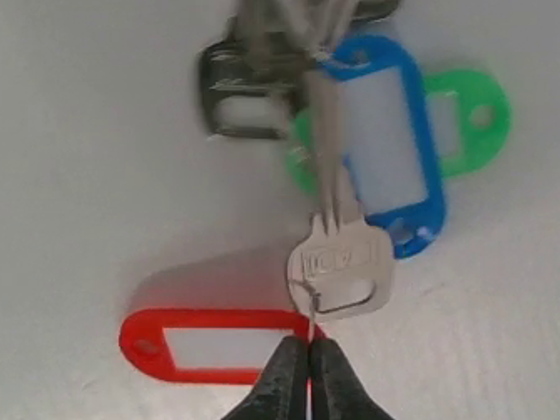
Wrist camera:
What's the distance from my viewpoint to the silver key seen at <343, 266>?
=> The distance between the lens and the silver key seen at <343, 266> is 15.7 centimeters.
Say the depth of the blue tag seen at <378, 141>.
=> The blue tag seen at <378, 141> lies at roughly 15.4 centimeters from the camera.
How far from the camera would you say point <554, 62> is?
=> Point <554, 62> is at a depth of 15.4 centimeters.
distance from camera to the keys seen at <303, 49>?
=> The photo places the keys seen at <303, 49> at a depth of 15.1 centimeters.
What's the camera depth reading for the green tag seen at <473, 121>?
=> The z-distance from the camera to the green tag seen at <473, 121> is 15.6 centimeters.
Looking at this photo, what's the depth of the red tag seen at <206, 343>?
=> The depth at the red tag seen at <206, 343> is 16.6 centimeters.
